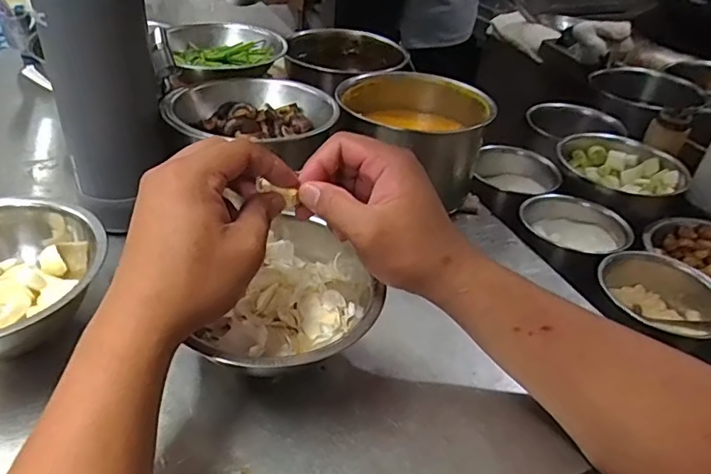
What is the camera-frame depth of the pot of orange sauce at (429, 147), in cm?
63.3
